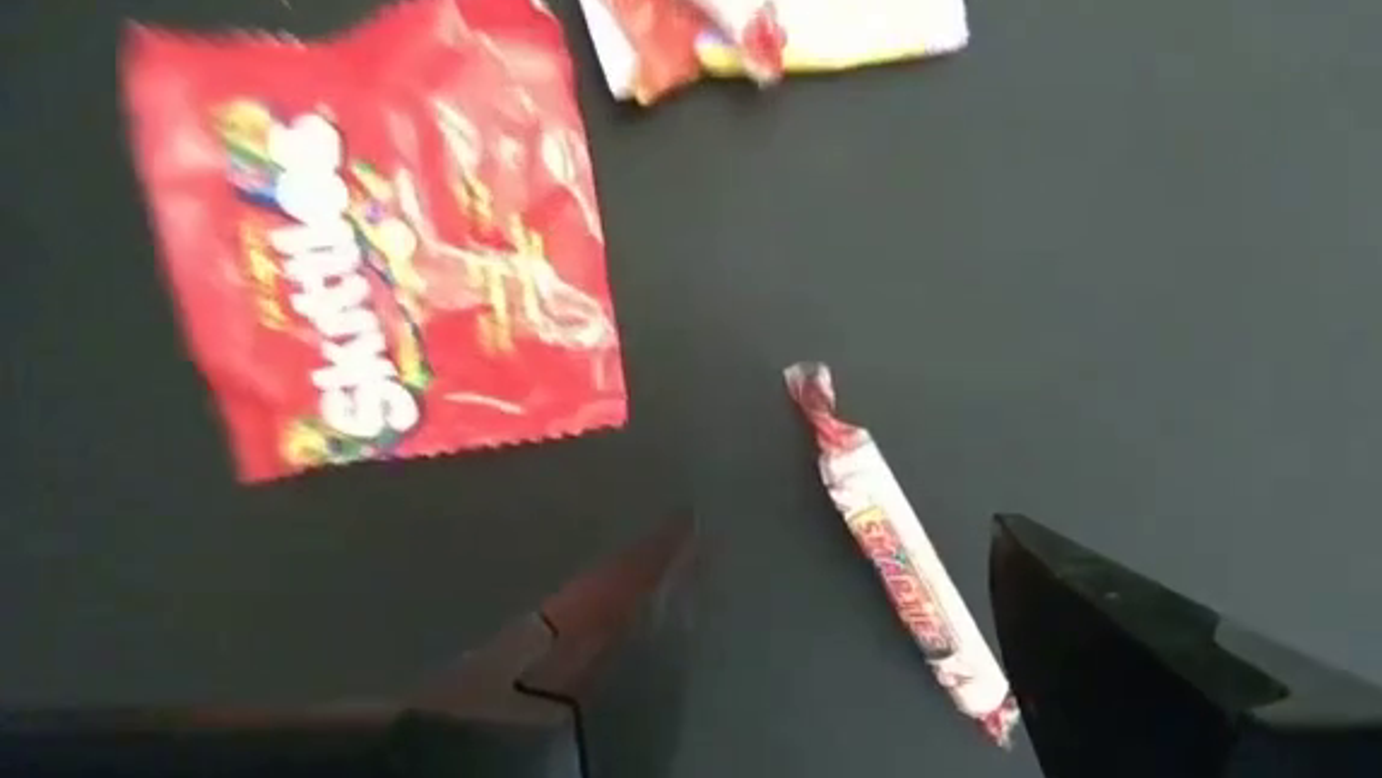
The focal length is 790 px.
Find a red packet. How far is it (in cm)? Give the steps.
Pixel: (374, 217)
Opposite edges: (161, 260), (592, 196)
Apparent span = √((592 − 161)² + (260 − 196)²) = 436 px
True span ≈ 8.0 cm
Depth = focal length × true span / apparent span = 790 × 8.0 / 436 = 14.5 cm
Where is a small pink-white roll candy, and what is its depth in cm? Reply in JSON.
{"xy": [904, 547], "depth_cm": 15.1}
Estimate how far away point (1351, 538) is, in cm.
18.1
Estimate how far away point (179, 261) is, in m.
0.14
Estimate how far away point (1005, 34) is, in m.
0.16
